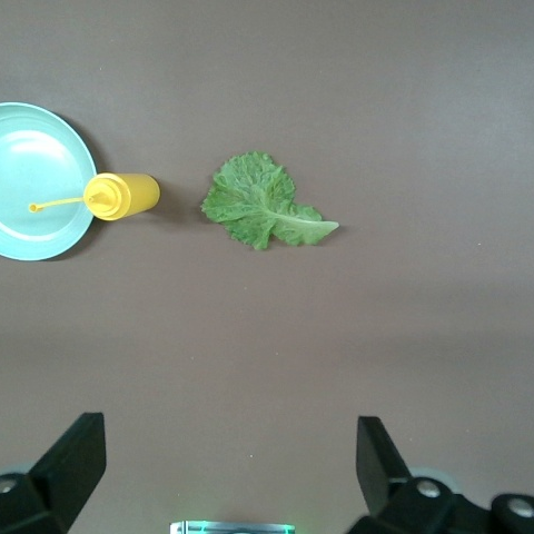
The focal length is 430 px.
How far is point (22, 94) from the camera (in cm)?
55.0
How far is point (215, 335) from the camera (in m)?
0.614
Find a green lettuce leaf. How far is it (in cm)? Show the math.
Position in the image: (251, 195)
Opposite edges: (221, 168), (297, 244)
Apparent span = sqrt((297 - 221)^2 + (244 - 168)^2) = 107 px
Physical span: about 14.0 cm
Distance from the camera = focal length * physical span / apparent span = 430 * 14.0 / 107 = 56.3 cm
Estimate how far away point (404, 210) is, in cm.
57.4
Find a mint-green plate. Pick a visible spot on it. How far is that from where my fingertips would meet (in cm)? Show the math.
Where the fingertips would meet: at (234, 425), depth: about 16.4 cm
Mint-green plate: at (13, 156), depth: about 56.0 cm
Ahead = object depth - fingertip depth = 56.0 - 16.4 = 39.6 cm
Right of the fingertips: about -31.6 cm
Down from the fingertips: about -20.8 cm
Straight-line distance = sqrt(ahead^2 + right^2 + down^2) = sqrt(39.6^2 + (-31.6)^2 + (-20.8)^2) = 54.8 cm
